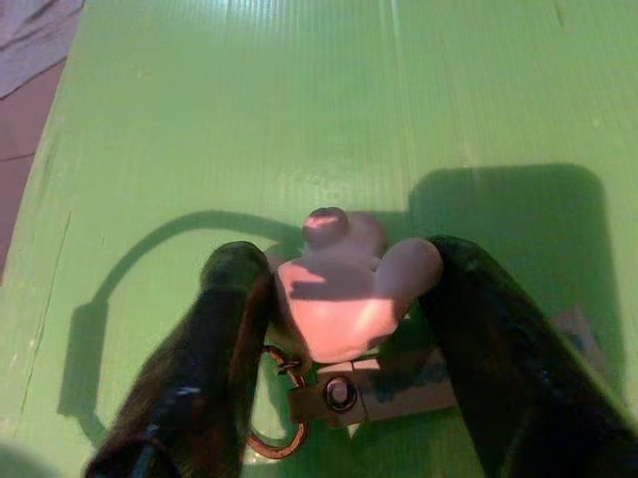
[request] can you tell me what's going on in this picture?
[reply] two dark gripper fingers are closed around a small pink figure with a metal ring and a strap by it, over a green surface with shadows on it.
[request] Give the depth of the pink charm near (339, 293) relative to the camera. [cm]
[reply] Approx. 8.9 cm.
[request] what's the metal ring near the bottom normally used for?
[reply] it's normally used for holding keys or attaching a charm to something.
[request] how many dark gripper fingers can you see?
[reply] two
